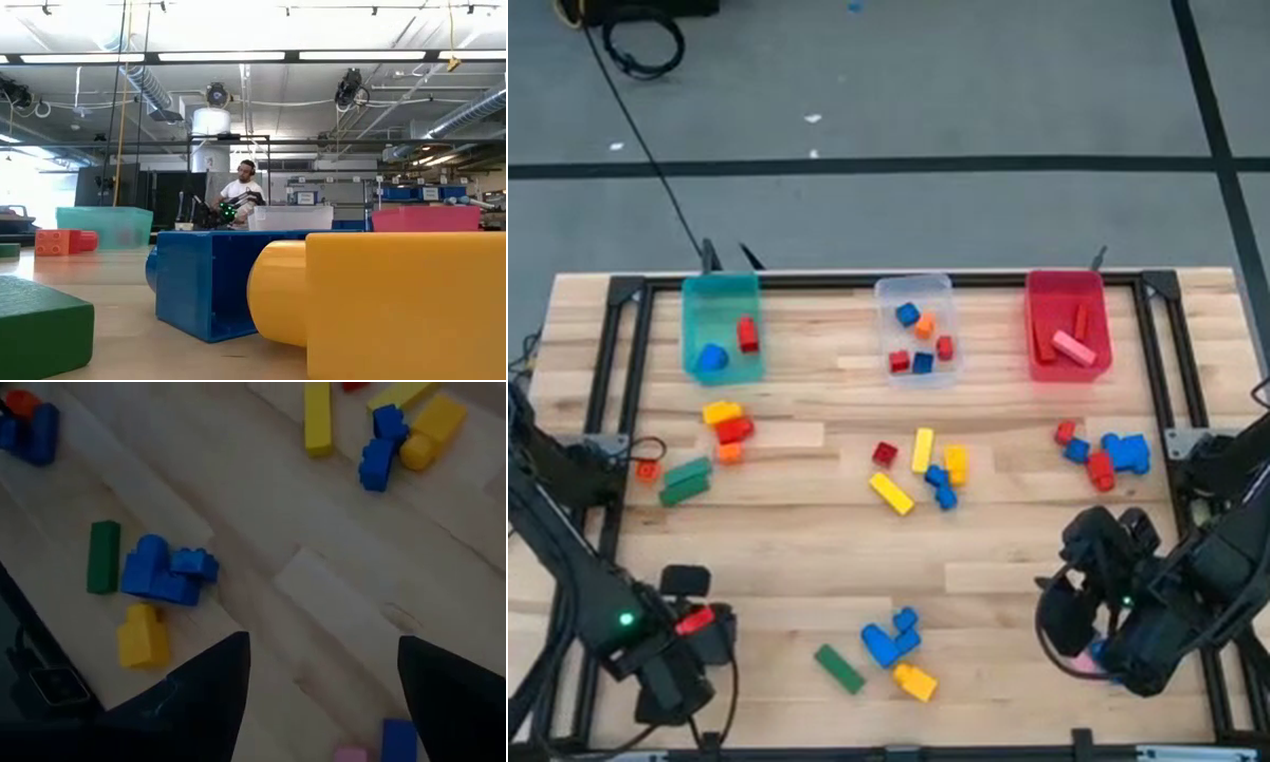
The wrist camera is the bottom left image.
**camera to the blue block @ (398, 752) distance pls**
10.5 inches from the camera.

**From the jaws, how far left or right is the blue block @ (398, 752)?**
2.6 inches right.

